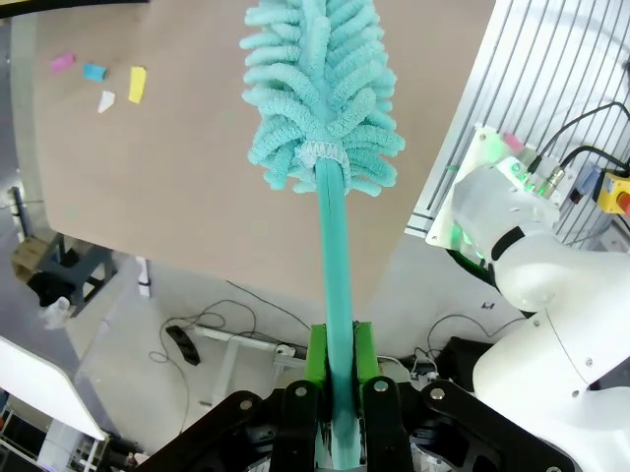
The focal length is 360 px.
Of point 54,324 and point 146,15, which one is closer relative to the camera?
point 146,15

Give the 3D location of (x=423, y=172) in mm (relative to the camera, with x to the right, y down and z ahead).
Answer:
(134, -89, 442)

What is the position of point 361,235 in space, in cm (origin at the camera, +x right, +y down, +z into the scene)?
(6.0, -0.9, 50.3)

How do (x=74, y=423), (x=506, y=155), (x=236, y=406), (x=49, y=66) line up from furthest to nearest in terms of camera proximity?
(x=74, y=423) > (x=506, y=155) > (x=49, y=66) > (x=236, y=406)

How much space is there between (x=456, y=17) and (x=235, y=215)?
385mm

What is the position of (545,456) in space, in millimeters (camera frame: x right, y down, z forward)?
(56, 53, 63)

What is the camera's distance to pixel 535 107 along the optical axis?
19.52 inches

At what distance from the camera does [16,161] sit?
1445mm

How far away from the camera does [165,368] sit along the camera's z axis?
231.3 centimetres

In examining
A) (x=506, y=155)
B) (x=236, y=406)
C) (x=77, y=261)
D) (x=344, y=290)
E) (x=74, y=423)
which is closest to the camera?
(x=236, y=406)

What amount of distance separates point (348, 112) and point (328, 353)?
0.087 m

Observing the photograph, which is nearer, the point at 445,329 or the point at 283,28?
the point at 283,28

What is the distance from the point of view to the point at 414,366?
2010mm

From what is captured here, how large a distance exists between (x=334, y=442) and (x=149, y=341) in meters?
2.400

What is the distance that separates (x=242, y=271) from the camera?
1.818 feet

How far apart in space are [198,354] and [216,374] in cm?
22.9

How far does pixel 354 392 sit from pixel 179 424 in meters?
3.561

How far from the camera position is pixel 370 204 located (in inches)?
18.61

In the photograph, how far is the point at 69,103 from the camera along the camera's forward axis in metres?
0.396

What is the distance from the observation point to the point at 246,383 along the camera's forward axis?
2333mm

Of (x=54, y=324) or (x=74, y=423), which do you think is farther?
(x=54, y=324)

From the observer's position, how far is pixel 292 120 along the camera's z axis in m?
0.125

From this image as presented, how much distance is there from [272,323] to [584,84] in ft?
5.794
